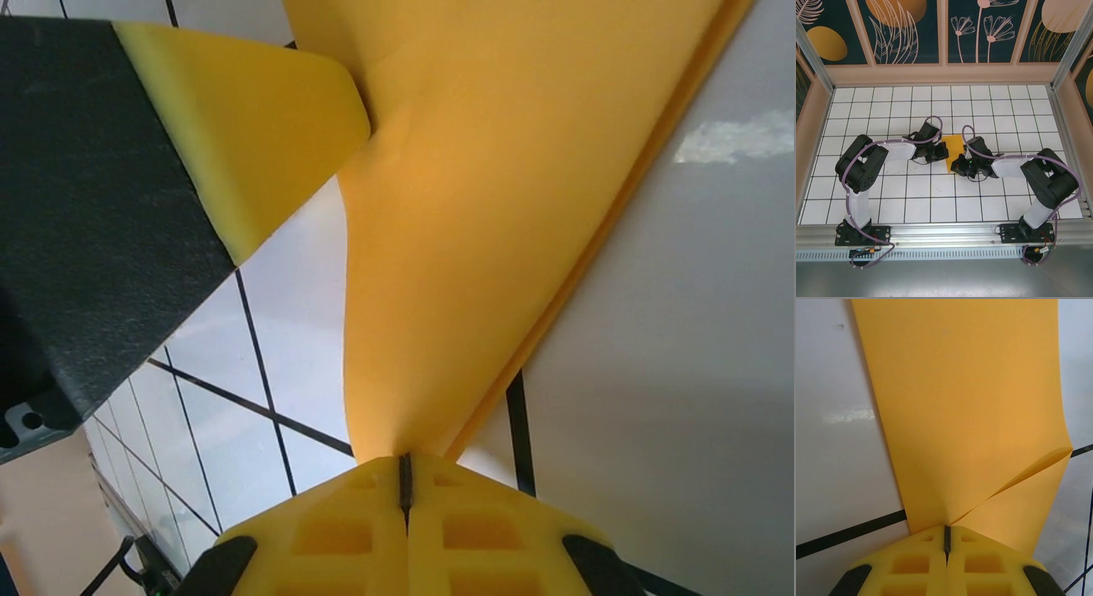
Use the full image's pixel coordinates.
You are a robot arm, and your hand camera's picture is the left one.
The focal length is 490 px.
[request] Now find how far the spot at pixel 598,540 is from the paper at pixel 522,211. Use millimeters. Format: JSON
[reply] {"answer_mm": 47}
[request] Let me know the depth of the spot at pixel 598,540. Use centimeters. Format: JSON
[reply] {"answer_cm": 6}
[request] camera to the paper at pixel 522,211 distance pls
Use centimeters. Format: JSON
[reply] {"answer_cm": 8}
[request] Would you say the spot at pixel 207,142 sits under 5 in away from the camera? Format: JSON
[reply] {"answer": true}
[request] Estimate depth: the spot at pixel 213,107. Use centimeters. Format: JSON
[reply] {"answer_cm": 7}
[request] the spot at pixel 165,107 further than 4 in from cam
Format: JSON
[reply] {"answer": false}
